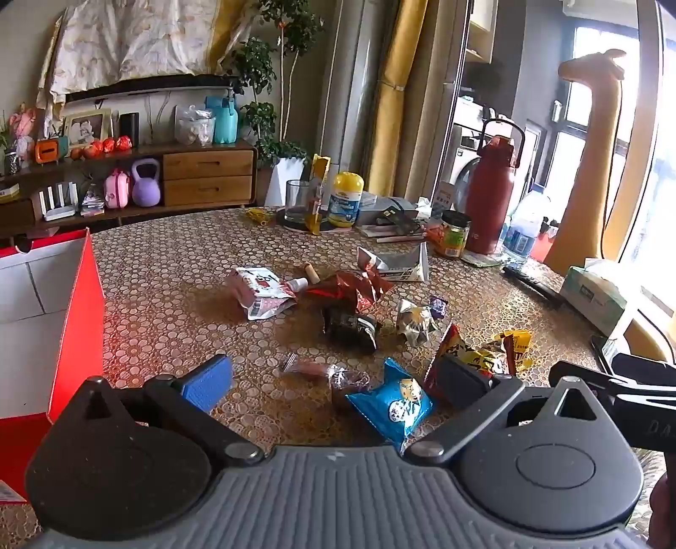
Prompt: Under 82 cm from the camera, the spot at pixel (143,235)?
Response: yep

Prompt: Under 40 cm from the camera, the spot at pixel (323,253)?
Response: nope

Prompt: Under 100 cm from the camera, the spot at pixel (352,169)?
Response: nope

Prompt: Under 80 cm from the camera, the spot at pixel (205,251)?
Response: yep

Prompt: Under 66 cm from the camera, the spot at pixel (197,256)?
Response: yep

